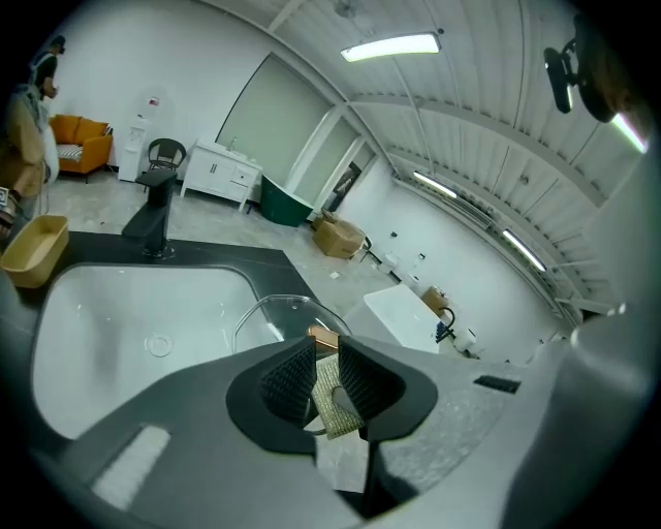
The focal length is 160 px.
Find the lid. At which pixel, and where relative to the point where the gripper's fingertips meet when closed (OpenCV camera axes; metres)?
(270, 316), offset (-0.142, 0.078, 0.225)

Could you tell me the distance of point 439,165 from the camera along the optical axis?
2697 mm

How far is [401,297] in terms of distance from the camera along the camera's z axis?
176.0 centimetres

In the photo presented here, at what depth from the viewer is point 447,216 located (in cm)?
379.7

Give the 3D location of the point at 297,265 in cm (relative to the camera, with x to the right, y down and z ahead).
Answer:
(-41.4, 7.3, 210.9)

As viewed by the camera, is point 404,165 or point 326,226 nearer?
point 326,226

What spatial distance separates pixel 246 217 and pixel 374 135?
3.41m

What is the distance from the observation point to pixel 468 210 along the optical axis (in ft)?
9.93

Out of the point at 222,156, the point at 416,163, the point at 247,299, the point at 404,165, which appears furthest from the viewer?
the point at 404,165

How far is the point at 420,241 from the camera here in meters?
4.31

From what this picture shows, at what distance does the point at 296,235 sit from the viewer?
2.97m

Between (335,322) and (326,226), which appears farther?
(326,226)

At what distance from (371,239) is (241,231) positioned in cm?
437.9

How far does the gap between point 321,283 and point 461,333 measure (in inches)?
160.63

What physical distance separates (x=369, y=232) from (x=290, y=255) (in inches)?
152.93

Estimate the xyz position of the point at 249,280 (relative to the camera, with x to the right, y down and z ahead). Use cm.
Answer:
(-20.9, 5.5, 38.5)

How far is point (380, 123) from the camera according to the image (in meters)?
2.70

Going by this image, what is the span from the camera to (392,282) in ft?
13.65
